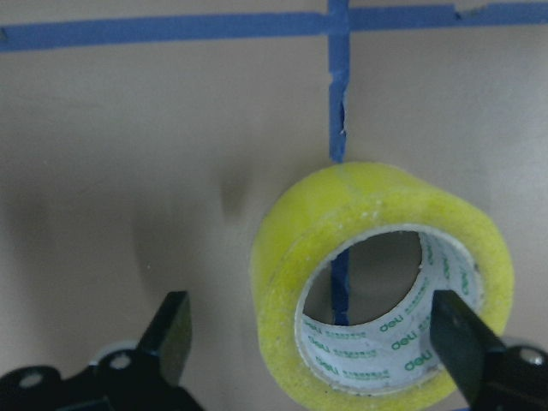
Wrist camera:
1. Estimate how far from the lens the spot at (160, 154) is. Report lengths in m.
The depth is 0.183 m.
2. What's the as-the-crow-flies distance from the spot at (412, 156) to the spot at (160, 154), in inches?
Straight line: 4.8 in.
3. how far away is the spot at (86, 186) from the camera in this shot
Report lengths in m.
About 0.183 m from the camera.
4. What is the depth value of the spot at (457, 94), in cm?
It's 19.4 cm away.
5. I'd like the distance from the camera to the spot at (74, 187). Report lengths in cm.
It's about 18.2 cm away.
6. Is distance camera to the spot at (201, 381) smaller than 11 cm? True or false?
False
